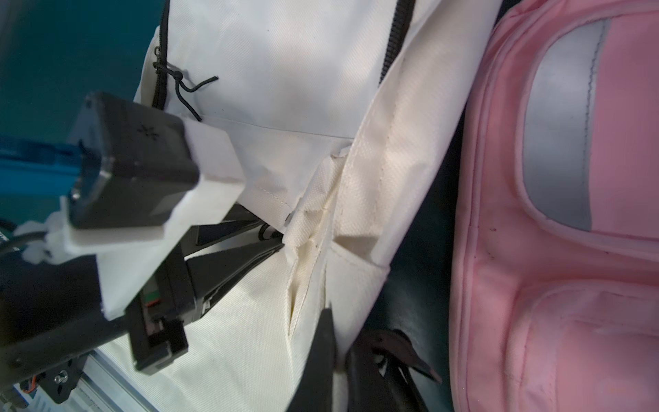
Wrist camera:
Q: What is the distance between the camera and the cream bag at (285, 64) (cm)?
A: 20.3
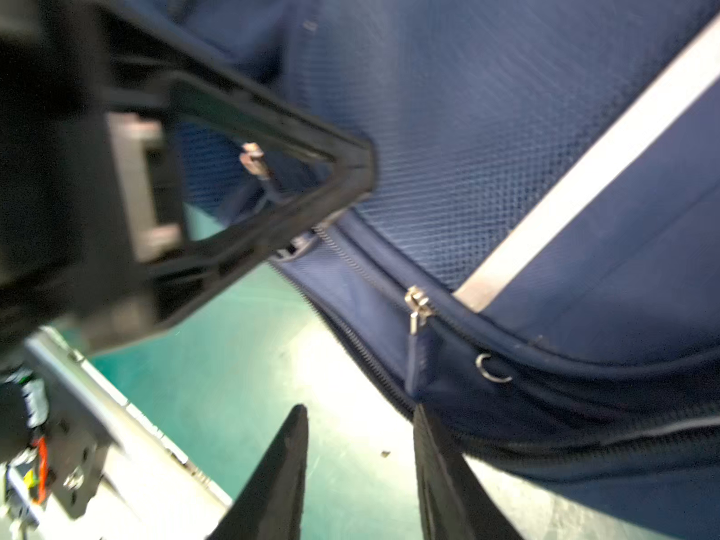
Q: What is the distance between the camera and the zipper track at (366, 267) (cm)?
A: 12.6
